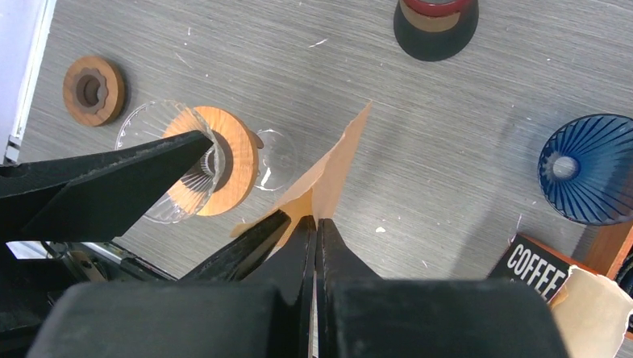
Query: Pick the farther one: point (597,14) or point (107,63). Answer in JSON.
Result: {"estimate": "point (107,63)"}
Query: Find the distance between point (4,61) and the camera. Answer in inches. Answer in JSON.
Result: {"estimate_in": 23.1}
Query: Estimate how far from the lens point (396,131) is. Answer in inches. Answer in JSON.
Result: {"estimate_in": 16.2}
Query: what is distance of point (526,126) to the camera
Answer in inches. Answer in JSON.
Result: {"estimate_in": 14.7}
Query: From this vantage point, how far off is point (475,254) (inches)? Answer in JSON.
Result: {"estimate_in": 15.5}
